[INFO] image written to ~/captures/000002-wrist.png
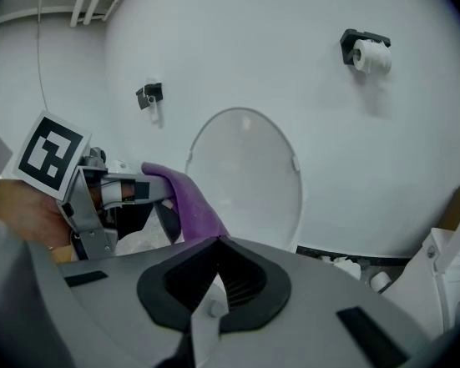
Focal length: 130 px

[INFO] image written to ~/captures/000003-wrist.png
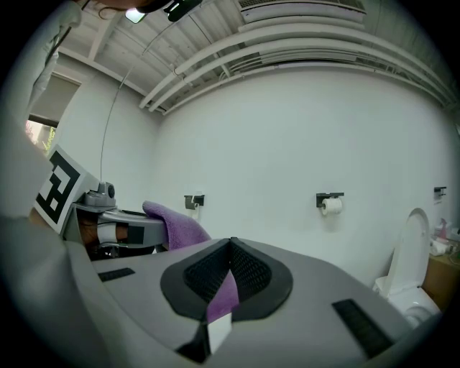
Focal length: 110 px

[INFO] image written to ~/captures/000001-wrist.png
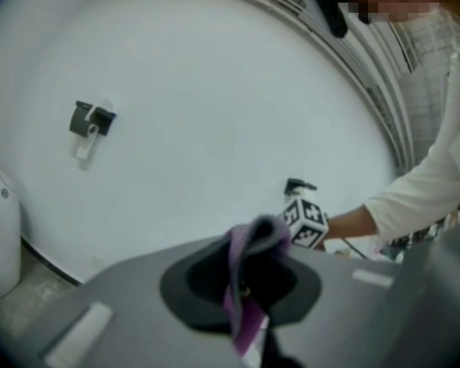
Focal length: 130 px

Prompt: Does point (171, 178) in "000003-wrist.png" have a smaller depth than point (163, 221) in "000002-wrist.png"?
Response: No.

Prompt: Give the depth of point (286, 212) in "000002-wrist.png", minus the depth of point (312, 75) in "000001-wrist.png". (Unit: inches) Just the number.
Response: -15.6

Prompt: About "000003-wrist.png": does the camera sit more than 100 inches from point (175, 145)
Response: No.

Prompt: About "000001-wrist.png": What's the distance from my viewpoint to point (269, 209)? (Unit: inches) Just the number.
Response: 26.8

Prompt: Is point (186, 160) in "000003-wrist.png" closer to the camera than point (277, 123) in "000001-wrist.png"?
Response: No.

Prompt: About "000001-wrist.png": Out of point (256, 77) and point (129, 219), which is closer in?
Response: point (129, 219)

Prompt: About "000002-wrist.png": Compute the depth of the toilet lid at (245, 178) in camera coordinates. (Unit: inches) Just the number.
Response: 12.6

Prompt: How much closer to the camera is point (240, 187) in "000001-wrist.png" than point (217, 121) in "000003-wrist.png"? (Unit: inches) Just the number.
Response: 17.2

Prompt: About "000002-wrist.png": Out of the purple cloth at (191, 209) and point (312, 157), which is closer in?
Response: purple cloth at (191, 209)

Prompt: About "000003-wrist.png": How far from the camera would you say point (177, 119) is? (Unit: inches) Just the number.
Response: 55.0

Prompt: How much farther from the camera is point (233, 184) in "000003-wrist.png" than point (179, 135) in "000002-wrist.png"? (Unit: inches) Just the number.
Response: 7.6

